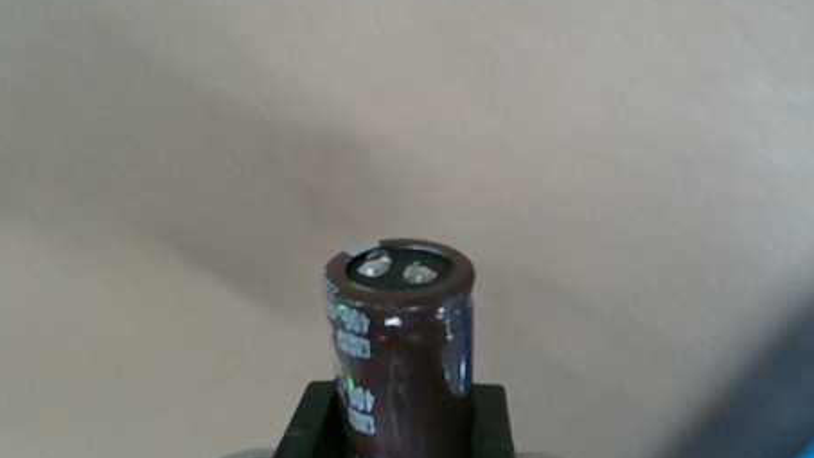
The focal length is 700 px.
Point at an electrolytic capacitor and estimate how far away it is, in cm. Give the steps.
Pixel: (401, 376)
Edge pixels: (340, 401), (471, 401)
Size in pixels = 471 - 340 = 131 px
Actual size: about 2.6 cm
Distance from the camera = focal length * actual size / size in pixels = 700 * 2.6 / 131 = 13.9 cm
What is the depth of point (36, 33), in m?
0.203
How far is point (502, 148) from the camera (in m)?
0.207
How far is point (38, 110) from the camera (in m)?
0.210
